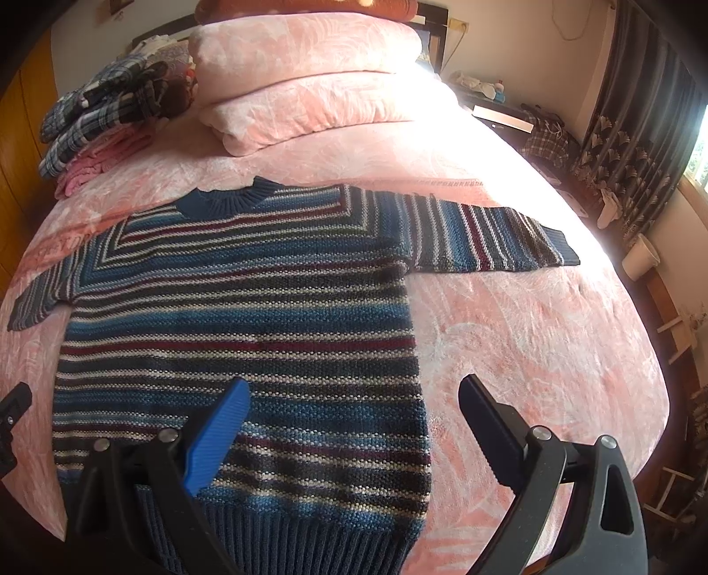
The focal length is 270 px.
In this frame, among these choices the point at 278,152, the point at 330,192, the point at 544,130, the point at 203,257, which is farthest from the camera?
the point at 544,130

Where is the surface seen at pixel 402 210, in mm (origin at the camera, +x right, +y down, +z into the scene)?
(76, -142, 410)

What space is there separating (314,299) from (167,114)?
1132mm

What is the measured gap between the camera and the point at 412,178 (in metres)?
0.486

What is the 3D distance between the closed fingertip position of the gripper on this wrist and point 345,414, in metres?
0.129

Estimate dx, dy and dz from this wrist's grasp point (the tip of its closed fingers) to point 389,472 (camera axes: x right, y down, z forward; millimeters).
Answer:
(30, 119, 76)

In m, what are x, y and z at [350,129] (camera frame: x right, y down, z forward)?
(-0.012, -0.457, 0.627)

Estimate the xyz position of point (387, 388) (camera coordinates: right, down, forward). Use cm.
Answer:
(3.2, 8.6, 24.9)

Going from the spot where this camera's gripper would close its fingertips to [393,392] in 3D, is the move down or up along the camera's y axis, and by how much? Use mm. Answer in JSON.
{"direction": "down", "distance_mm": 53}

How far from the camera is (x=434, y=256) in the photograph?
14.02 inches

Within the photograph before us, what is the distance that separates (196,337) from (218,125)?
0.519m

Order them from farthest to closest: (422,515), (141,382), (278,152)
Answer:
(278,152) → (141,382) → (422,515)

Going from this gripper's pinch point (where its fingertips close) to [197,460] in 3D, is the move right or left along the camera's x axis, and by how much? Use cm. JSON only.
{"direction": "left", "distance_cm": 5.0}

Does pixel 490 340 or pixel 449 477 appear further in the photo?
pixel 490 340

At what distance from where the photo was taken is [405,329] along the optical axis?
282 mm

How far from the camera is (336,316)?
0.965 ft

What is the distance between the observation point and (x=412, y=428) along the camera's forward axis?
0.744 ft

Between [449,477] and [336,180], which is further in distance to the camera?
[336,180]

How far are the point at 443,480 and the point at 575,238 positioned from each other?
622 millimetres

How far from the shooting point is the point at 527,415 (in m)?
0.245

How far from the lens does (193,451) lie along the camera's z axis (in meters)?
0.062

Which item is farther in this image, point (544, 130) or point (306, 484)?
point (544, 130)

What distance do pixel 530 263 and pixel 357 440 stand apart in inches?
14.70

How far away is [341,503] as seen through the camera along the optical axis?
187mm

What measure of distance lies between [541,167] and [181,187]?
2.735 m

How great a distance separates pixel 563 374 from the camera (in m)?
0.273

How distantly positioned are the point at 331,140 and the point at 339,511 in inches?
27.41
